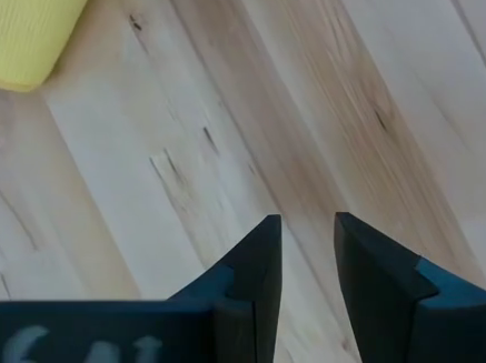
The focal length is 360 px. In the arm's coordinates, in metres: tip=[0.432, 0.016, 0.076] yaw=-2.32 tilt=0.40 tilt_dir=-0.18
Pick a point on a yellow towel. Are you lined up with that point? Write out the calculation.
Yellow towel: pixel (8, 13)
Spot straight below the gripper: (326, 202)
Offset right in the image ≈ -0.144 m
Offset up in the image ≈ 0.092 m
Image right, in the arm's axes = (cos(yaw), sin(yaw)) = (cos(-2.32), sin(-2.32)) = (-0.681, -0.732)
Image up, in the arm's axes = (-sin(yaw), cos(yaw)) = (0.732, -0.681)
Move = offset right × image right + offset up × image up = -0.144 × (-0.681, -0.732) + 0.092 × (0.732, -0.681) = (0.165, 0.043) m
New position = tip + move = (0.432, 0.016) + (0.165, 0.043) = (0.597, 0.059) m
Length of the move = √(0.165² + 0.043²) = 0.171 m
Lined up (within 0.02 m)? 0.171 ≥ 0.02, so no
